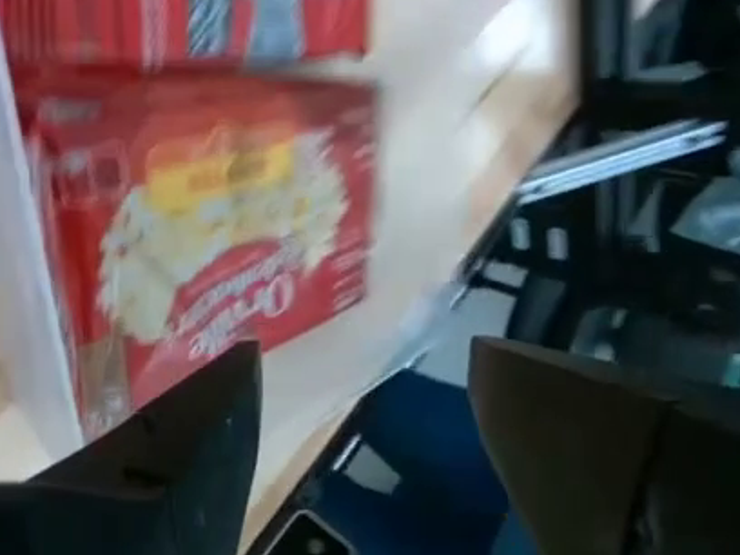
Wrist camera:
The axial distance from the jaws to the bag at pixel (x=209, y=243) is 10.5 centimetres.
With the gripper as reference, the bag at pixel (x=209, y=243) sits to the left.
